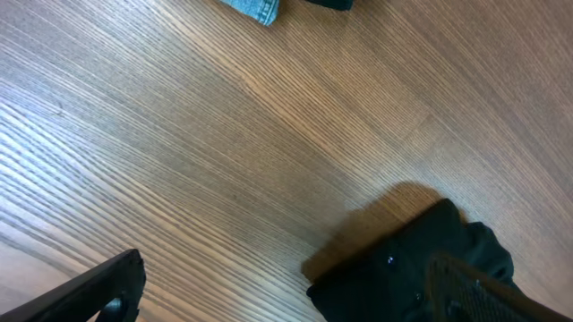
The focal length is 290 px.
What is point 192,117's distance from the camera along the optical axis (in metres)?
0.247

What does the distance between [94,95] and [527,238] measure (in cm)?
50.5

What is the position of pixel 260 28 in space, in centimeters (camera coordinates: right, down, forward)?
(-2.2, -10.9, 23.6)

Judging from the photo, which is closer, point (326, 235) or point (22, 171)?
point (22, 171)

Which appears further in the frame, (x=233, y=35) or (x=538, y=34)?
(x=538, y=34)

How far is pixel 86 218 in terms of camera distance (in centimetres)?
25.4

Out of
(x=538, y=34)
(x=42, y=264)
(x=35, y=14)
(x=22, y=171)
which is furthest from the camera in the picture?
(x=538, y=34)

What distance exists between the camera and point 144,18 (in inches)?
8.61

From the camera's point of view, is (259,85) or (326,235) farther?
(326,235)

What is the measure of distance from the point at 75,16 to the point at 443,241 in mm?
385

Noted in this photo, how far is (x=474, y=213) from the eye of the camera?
339mm

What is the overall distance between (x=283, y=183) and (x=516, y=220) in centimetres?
30.1

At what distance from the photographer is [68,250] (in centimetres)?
26.0

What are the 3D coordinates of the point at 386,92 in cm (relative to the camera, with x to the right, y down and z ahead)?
(9.4, -6.5, 27.4)

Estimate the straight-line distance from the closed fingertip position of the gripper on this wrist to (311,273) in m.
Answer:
0.241

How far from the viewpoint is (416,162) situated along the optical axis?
303 millimetres

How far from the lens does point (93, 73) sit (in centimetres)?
22.3

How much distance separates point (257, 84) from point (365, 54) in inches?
3.98

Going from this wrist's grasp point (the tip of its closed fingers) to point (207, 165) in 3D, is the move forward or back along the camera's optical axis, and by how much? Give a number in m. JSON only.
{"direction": "forward", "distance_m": 0.166}

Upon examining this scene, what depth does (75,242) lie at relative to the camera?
0.259 metres

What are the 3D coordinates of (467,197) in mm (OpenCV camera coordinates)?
(206, 41, 330)

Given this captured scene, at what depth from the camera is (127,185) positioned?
25.3cm

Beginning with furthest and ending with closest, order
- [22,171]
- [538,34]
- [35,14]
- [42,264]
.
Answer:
[538,34], [42,264], [22,171], [35,14]

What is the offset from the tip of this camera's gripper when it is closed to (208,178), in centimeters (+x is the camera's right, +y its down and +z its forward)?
(-7.1, -1.8, 17.0)

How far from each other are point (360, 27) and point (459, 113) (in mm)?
139

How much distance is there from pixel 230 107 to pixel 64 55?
12.7 cm

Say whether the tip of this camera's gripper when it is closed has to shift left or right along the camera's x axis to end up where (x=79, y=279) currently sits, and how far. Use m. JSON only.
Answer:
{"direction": "left", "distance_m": 0.051}
